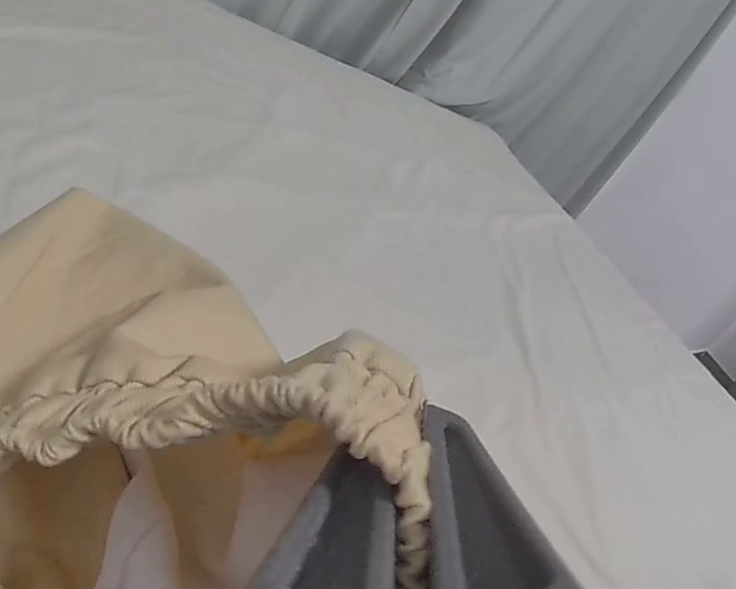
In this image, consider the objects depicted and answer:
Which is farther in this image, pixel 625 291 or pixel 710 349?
pixel 710 349

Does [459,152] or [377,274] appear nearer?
[377,274]

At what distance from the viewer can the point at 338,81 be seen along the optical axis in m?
1.09

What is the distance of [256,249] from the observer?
1.687ft

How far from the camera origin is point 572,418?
24.28 inches

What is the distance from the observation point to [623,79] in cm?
168.3

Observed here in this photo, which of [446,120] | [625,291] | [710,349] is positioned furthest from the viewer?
[710,349]

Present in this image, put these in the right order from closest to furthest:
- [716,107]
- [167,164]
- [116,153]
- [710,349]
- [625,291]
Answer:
[116,153], [167,164], [625,291], [716,107], [710,349]

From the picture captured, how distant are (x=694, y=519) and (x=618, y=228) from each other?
1.79 metres

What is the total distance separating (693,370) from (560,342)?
0.53 metres

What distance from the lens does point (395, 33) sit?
1.25m

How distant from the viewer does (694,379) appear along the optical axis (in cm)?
98.1

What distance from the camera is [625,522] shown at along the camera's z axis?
525 mm

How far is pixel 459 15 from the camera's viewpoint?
131.1cm

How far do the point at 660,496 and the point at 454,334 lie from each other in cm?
35.6

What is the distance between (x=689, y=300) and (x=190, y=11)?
218.6 centimetres

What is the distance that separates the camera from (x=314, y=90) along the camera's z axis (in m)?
0.95

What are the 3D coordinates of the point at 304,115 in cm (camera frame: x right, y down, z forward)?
(-11.5, -31.1, 83.5)

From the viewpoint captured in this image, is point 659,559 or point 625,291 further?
point 625,291

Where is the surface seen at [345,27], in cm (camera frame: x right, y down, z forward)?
(-6.9, -72.1, 122.3)

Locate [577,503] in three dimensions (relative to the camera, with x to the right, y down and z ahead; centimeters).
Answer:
(21.8, 23.4, 51.1)

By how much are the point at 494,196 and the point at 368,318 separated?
686mm

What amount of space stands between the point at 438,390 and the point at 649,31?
177.0 centimetres
